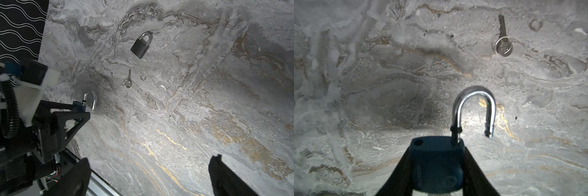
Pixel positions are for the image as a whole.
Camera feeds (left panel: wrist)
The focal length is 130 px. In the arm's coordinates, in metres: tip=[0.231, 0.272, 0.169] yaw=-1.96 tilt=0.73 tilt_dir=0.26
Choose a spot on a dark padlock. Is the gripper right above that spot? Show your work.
Dark padlock: pixel (141, 45)
Where the gripper would land: (191, 128)
Gap right in the image ≈ -0.094 m
Gap up in the image ≈ 0.155 m
Image right, in the arm's axes = (cos(yaw), sin(yaw)) = (cos(-1.96), sin(-1.96)) = (-0.379, -0.925)
Image up, in the arm's axes = (-sin(yaw), cos(yaw)) = (0.925, -0.379)
Move = gap right × image right + gap up × image up = -0.094 × (-0.379, -0.925) + 0.155 × (0.925, -0.379) = (0.179, 0.028) m
Target = tip + move = (0.231, 0.272) + (0.179, 0.028) = (0.410, 0.300) m
Length of the move = √(0.179² + 0.028²) = 0.181 m
Lined up (within 0.02 m)? 0.181 ≥ 0.02, so no
